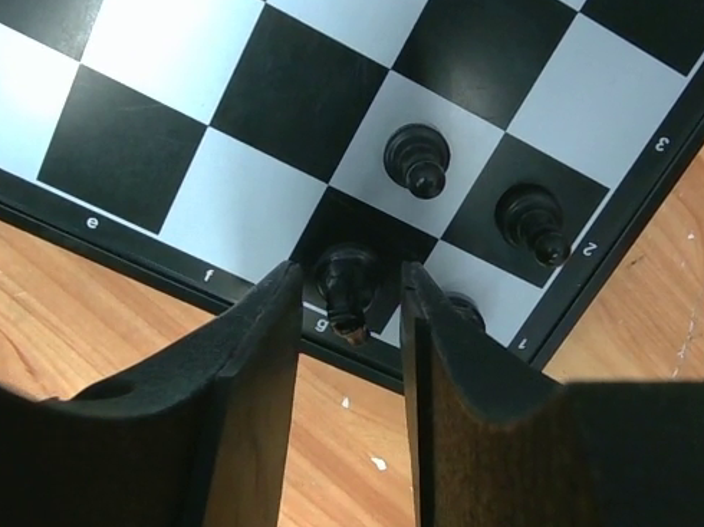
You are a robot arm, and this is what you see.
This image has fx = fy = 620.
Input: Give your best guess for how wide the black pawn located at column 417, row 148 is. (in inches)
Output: It's about 0.6 in across.
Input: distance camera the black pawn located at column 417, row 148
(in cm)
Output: It's about 14.3 cm away.
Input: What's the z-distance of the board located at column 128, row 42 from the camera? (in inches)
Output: That's 5.5 in.
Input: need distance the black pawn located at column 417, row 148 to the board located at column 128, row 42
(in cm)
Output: Looks like 6.9 cm.
